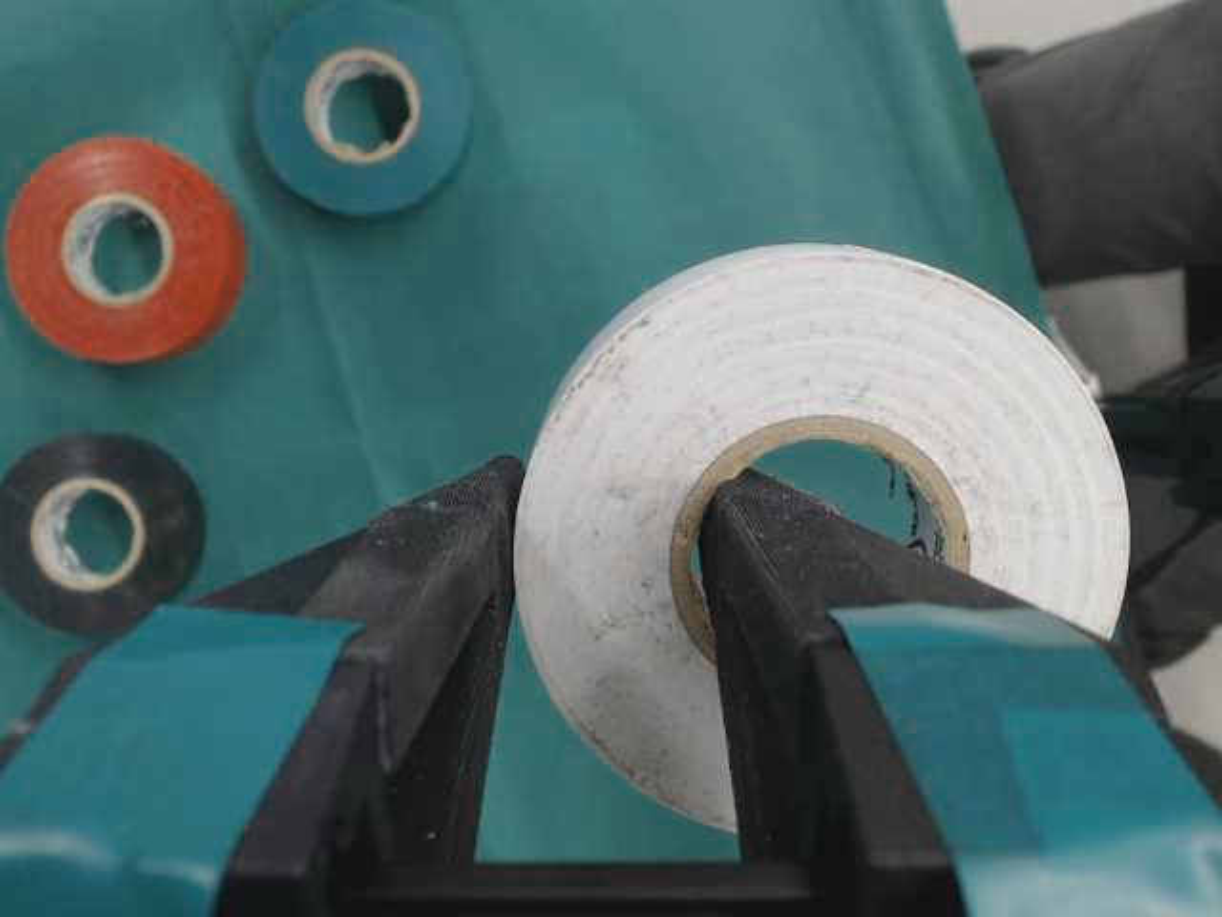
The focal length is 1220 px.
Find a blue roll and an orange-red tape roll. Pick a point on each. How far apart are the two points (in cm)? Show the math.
Blue roll: at (350, 39), depth: about 41.1 cm
Orange-red tape roll: at (96, 180), depth: about 40.9 cm
Gap in the image plane: about 9.8 cm
Depth gap = 41.1 - 40.9 = 0.2 cm
Total distance = sqrt(gap in the image plane^2 + depth gap^2) = sqrt(9.8^2 + 0.2^2) = 9.8 cm
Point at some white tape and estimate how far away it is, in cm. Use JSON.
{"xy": [808, 342], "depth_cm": 14.0}
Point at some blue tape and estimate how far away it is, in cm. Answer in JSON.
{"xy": [1066, 807], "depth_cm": 7.5}
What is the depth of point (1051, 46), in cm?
67.3
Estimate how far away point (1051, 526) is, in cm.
14.2
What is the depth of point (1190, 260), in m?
0.641
